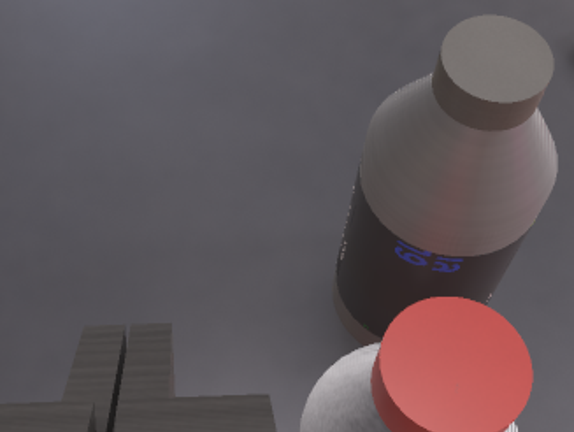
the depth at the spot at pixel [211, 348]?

It's 37.9 cm away.

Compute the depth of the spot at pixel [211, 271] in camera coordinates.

Depth: 39.5 cm.

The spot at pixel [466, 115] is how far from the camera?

Close to 26.9 cm.

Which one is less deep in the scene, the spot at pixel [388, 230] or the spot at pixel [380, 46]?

The spot at pixel [388, 230] is the nearer one.

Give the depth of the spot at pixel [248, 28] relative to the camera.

Close to 46.0 cm.

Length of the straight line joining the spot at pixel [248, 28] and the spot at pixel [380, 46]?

About 6.2 cm, straight-line.

